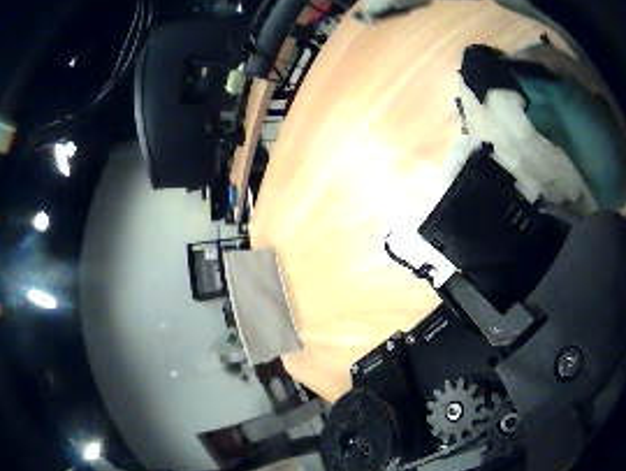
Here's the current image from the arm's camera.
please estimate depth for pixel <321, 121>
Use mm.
291mm
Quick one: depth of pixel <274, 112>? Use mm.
1111mm
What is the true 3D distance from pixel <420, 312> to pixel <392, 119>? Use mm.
220mm
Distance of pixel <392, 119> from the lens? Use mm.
168mm
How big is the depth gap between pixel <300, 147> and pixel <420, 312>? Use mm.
209mm
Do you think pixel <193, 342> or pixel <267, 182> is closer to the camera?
pixel <267, 182>
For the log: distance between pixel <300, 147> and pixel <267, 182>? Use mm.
255mm
